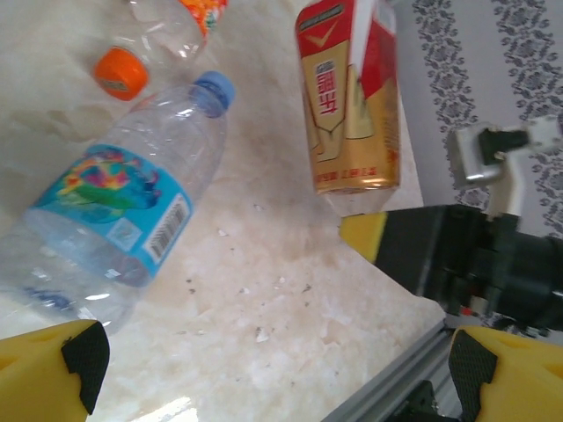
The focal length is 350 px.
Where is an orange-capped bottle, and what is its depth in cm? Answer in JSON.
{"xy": [132, 61], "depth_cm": 22.3}
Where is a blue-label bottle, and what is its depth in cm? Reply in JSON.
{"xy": [114, 211], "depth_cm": 16.2}
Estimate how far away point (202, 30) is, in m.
0.253
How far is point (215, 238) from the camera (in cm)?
28.7
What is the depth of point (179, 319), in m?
0.251
